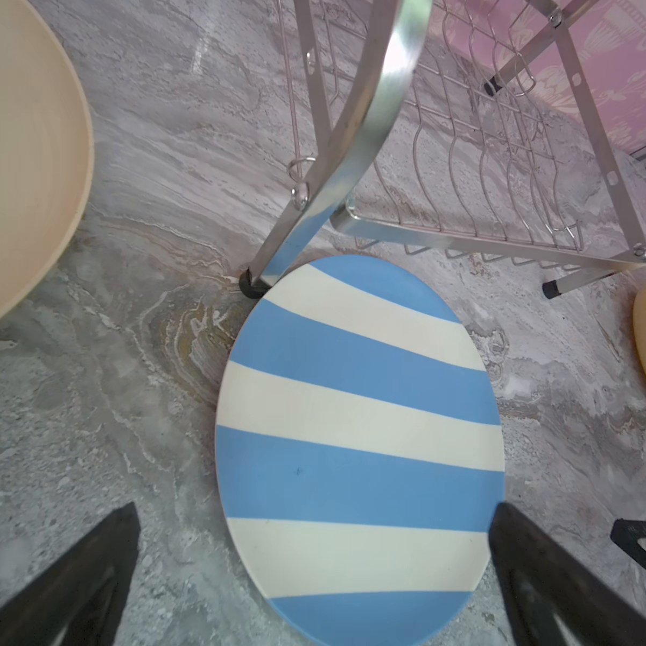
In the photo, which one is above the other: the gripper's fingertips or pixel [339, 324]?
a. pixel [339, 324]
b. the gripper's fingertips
a
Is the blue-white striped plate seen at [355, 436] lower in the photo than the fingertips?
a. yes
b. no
b
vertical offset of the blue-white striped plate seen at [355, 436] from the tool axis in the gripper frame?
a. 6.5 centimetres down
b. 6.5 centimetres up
a
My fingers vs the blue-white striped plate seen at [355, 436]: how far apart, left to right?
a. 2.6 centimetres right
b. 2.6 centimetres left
a
